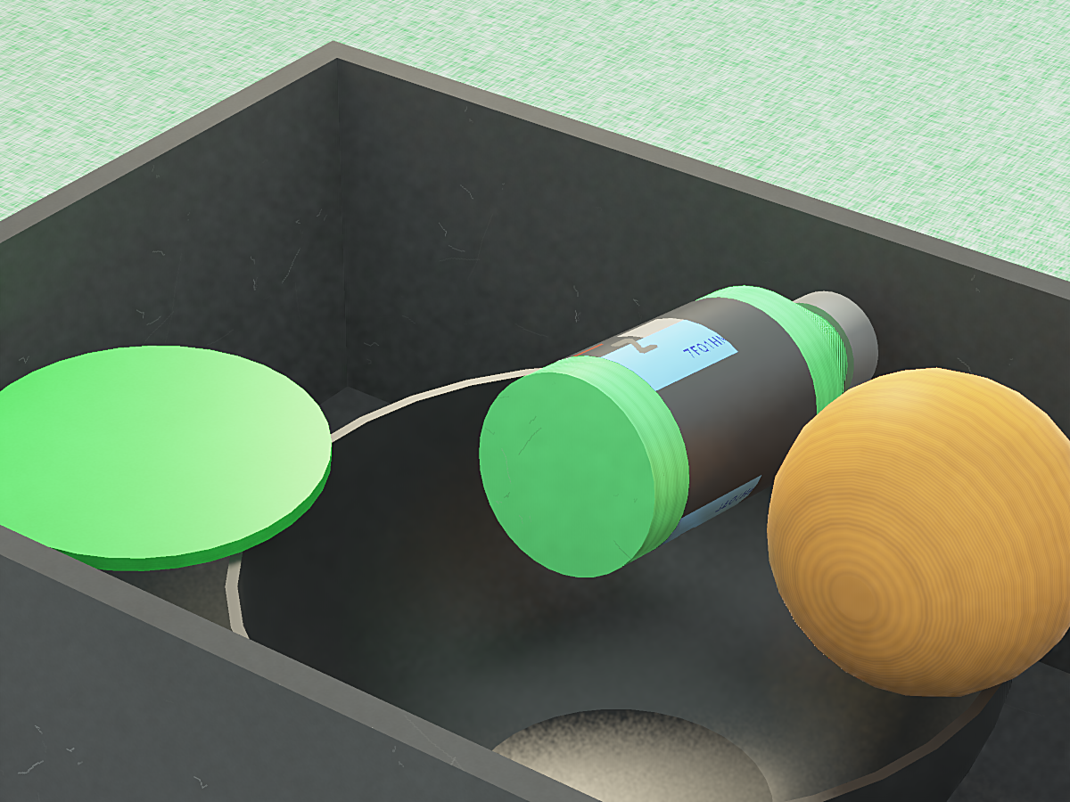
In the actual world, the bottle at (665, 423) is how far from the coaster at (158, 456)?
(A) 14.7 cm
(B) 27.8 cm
(A) 14.7 cm
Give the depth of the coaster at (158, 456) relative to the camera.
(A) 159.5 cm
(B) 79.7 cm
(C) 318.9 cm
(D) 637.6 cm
(B) 79.7 cm
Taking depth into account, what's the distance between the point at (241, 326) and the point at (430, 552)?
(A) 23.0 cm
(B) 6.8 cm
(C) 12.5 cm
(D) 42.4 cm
(C) 12.5 cm
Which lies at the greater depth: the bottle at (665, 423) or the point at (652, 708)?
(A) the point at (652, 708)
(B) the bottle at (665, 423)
(A) the point at (652, 708)
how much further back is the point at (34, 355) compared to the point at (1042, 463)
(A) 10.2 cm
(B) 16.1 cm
(B) 16.1 cm
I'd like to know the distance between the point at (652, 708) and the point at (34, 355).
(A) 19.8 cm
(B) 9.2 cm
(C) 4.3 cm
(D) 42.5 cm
(A) 19.8 cm
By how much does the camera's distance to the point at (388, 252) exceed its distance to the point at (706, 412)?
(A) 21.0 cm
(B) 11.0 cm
(A) 21.0 cm
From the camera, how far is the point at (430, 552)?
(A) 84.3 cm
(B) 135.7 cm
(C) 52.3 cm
(A) 84.3 cm
